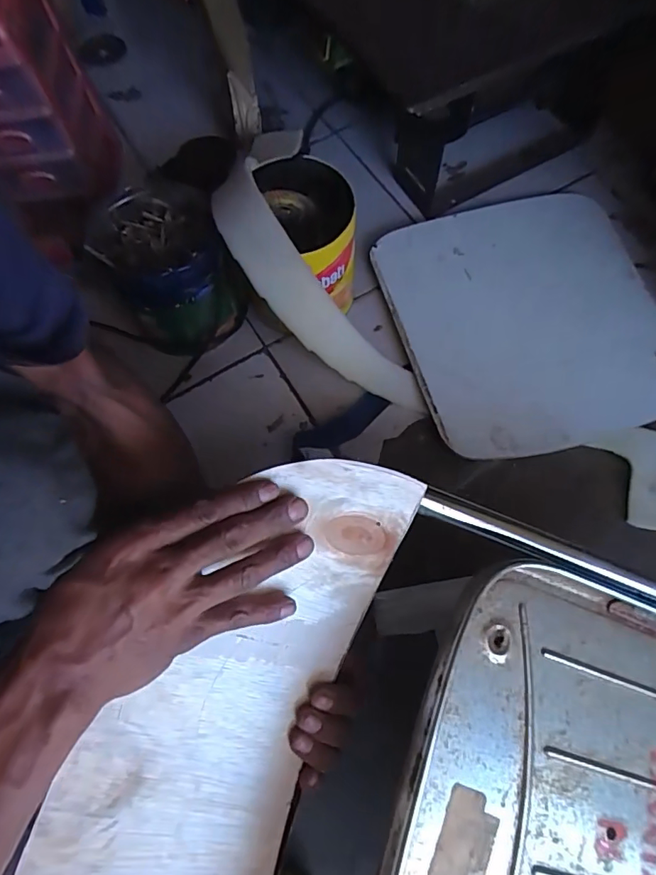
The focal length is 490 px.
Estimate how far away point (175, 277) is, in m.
0.556
